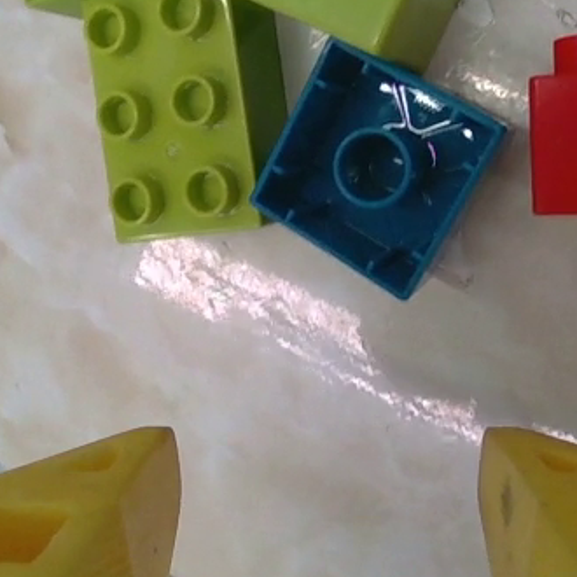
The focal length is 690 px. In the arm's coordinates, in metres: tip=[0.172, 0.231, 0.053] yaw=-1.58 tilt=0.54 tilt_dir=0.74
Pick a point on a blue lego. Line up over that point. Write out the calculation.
Blue lego: pixel (382, 158)
Where the gripper would land: (413, 368)
Gap right in the image ≈ -0.004 m
Gap up in the image ≈ 0.041 m
Image right, in the arm's axes = (cos(yaw), sin(yaw)) = (cos(-1.58), sin(-1.58)) = (-0.009, -1.000)
Image up, in the arm's axes = (-sin(yaw), cos(yaw)) = (1.000, -0.009)
Move = gap right × image right + gap up × image up = -0.004 × (-0.009, -1.000) + 0.041 × (1.000, -0.009) = (0.041, 0.004) m
New position = tip + move = (0.172, 0.231) + (0.041, 0.004) = (0.213, 0.235) m
Length of the move = √(0.041² + 0.004²) = 0.041 m
Lined up to begin with (within 0.02 m)? 0.041 ≥ 0.02, so no
